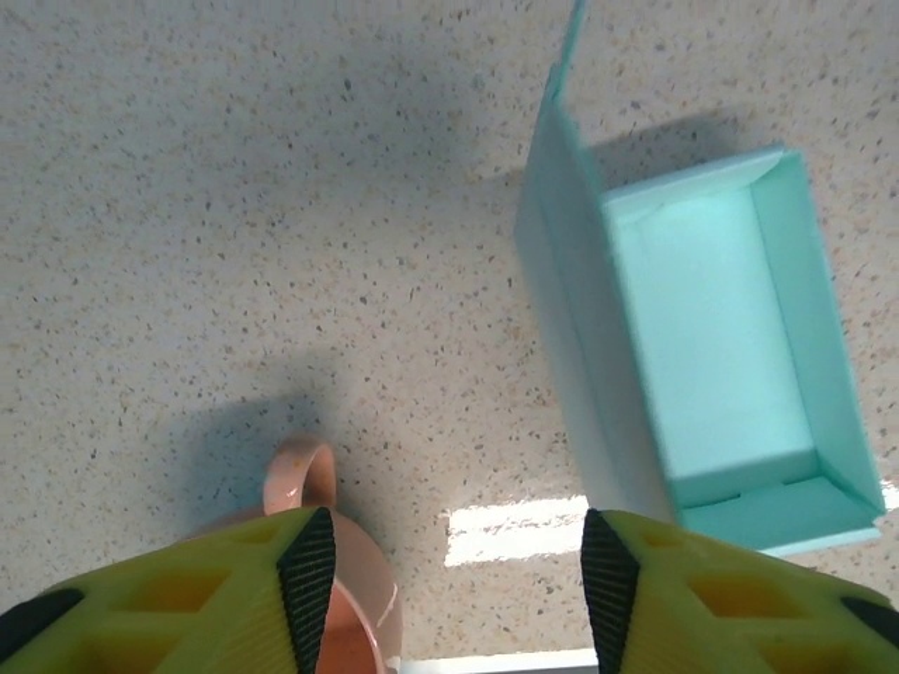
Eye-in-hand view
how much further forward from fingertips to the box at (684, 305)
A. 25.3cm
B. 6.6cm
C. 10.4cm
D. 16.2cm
D. 16.2cm
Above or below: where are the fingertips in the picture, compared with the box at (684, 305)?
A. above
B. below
B. below
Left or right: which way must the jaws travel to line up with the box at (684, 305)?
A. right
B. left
A. right
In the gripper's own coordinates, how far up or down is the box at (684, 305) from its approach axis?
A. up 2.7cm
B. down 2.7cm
B. down 2.7cm
